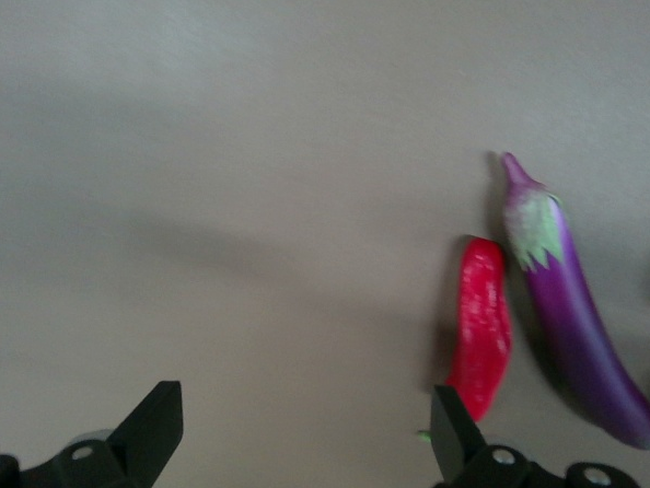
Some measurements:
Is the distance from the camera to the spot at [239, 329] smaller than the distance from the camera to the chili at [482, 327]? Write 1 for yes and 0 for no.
0

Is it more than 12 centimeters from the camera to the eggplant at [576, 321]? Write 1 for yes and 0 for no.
1

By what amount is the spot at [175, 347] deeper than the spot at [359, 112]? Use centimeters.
5.9 centimeters

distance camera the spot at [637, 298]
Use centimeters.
30.8 centimeters

